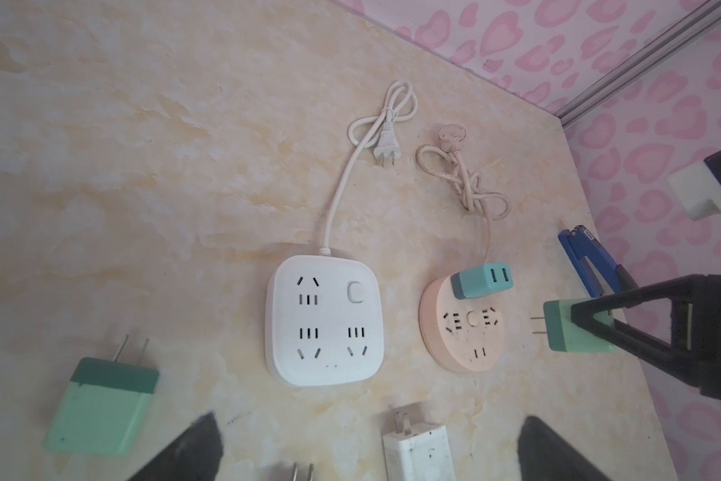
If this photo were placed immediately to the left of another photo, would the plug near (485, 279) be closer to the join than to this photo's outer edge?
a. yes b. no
a
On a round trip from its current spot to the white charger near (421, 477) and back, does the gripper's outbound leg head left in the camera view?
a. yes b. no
b
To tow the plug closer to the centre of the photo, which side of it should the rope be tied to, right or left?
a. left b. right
a
